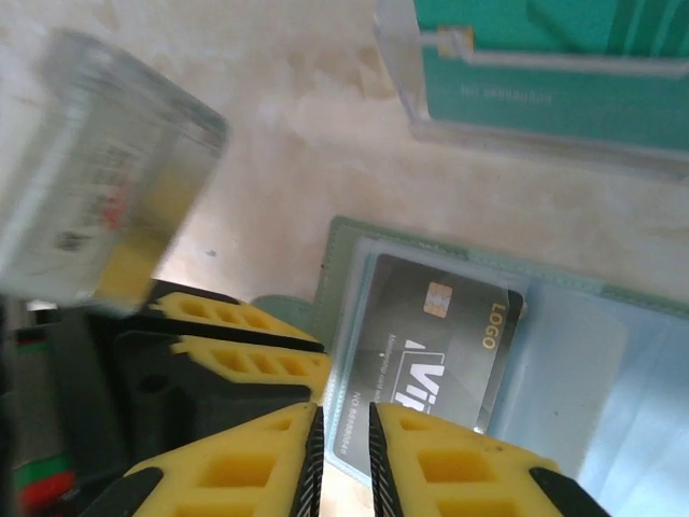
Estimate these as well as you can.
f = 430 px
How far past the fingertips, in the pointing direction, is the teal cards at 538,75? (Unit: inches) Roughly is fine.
roughly 2 in
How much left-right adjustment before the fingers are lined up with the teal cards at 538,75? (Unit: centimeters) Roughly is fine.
right by 5 cm
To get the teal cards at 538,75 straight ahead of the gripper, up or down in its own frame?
up
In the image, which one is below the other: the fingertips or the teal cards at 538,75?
the fingertips
